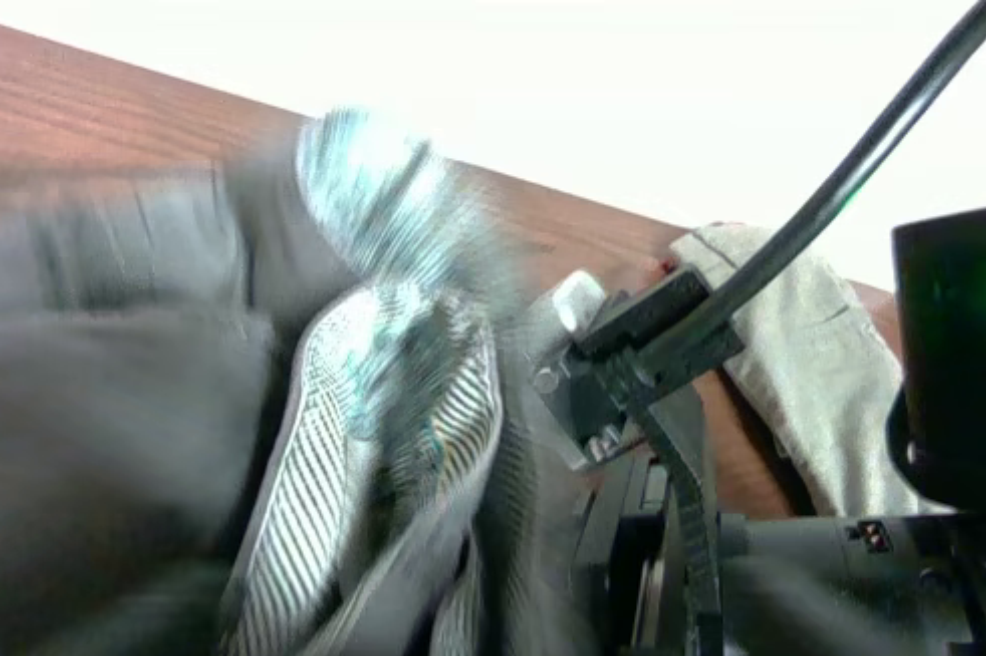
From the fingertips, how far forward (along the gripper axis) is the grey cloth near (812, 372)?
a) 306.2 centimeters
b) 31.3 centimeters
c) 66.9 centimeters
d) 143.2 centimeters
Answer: b
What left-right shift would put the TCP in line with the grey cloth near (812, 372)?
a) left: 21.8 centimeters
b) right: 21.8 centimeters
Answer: b
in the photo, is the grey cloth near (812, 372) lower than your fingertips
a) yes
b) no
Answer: b
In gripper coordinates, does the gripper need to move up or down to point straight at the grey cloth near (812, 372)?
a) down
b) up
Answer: a
